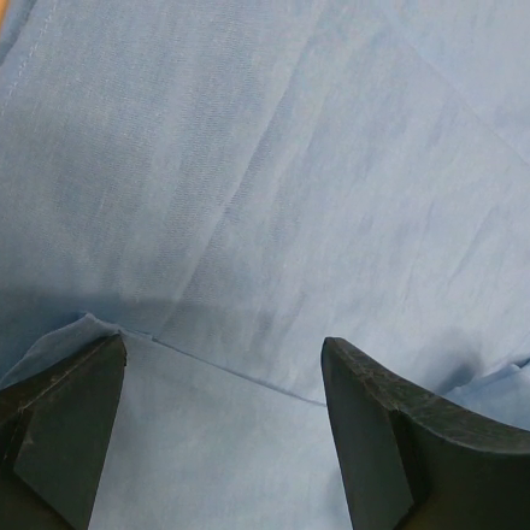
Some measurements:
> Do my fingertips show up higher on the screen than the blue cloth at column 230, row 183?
No.
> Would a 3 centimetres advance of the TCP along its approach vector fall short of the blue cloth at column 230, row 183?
Yes.
